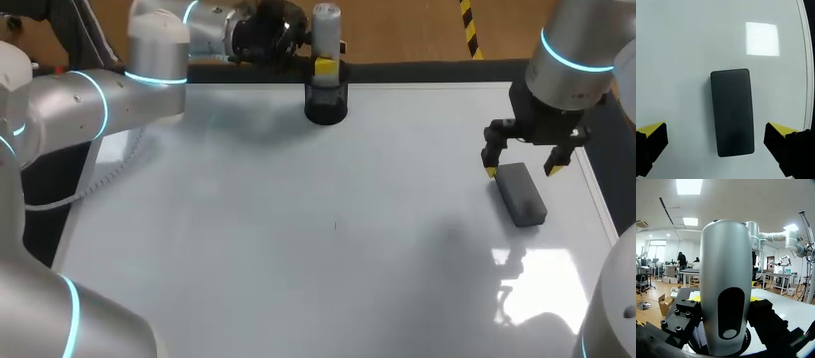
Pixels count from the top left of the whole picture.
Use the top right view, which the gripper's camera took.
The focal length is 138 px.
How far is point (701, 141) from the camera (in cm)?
19.0
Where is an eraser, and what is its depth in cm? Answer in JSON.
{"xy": [732, 111], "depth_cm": 15.2}
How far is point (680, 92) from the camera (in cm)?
19.7
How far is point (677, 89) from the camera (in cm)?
19.7
